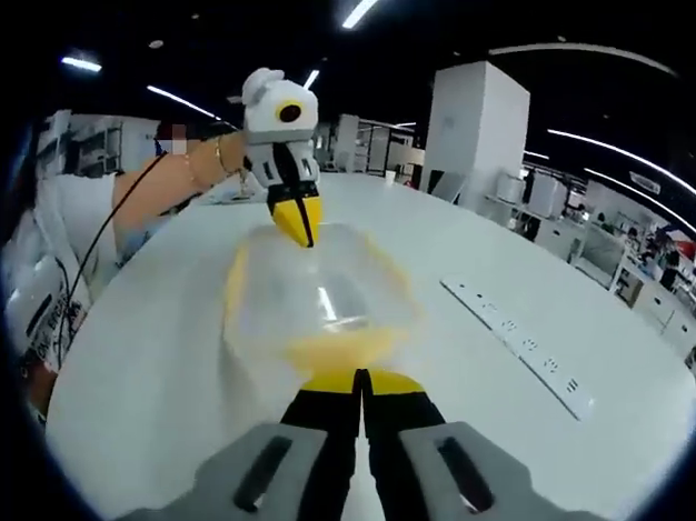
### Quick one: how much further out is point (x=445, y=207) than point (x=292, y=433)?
by 93.6 centimeters

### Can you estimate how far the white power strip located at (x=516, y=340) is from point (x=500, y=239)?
My estimate is 52.1 centimeters.

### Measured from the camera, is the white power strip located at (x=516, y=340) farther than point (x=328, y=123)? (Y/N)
N

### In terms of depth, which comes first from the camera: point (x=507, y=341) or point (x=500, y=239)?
Closer: point (x=507, y=341)

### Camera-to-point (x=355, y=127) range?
That's 559.9 centimeters.

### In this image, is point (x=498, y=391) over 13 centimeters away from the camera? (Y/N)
Y

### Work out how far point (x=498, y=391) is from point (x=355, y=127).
658.9 centimeters

